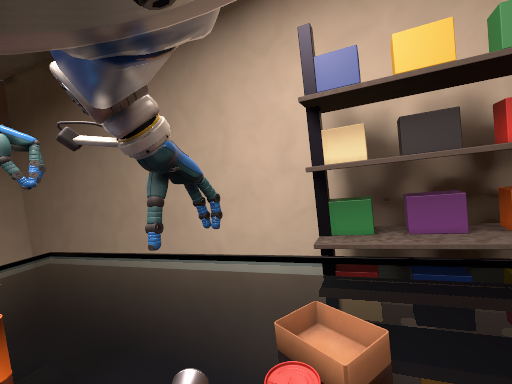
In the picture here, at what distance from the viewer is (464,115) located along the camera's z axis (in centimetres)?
190.6

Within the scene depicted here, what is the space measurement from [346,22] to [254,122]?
109.3 cm

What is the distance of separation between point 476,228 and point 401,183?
2.198 feet

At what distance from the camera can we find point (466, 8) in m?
1.844

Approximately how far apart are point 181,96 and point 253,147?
100.7 centimetres

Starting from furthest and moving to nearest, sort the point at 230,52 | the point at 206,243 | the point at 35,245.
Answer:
the point at 35,245 → the point at 206,243 → the point at 230,52

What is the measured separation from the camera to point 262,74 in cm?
247.6

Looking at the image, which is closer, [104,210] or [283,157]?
[283,157]

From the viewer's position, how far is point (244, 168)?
2644 millimetres

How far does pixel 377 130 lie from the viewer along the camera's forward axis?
2139 mm

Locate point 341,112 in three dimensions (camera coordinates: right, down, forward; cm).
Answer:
(71.1, -66.1, 223.3)

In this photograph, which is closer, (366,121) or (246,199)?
(366,121)

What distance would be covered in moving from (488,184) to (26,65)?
217.66 inches

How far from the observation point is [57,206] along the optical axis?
3925 millimetres

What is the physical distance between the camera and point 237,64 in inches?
101.01

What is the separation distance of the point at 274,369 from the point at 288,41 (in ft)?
8.372

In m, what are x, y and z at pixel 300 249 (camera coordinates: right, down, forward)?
(0.413, 0.534, 2.495)

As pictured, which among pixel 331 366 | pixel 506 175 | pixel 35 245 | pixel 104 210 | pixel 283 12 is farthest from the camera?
pixel 35 245

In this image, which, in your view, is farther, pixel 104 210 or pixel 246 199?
pixel 104 210

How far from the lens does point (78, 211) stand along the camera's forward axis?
3742 millimetres

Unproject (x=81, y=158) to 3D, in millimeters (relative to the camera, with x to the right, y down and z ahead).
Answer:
(-2344, -450, 3607)

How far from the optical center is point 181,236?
10.000 feet

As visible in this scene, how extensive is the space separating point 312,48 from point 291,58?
77.5 centimetres
